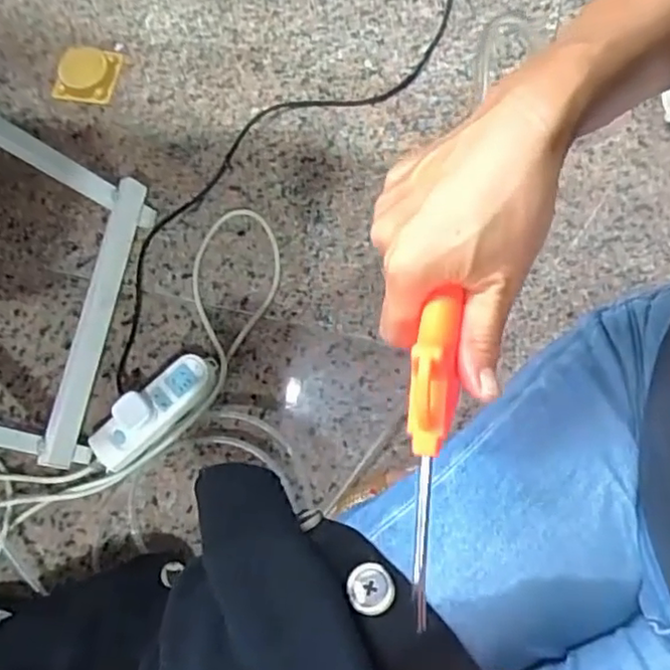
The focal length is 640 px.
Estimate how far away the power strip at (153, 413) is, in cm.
78.9
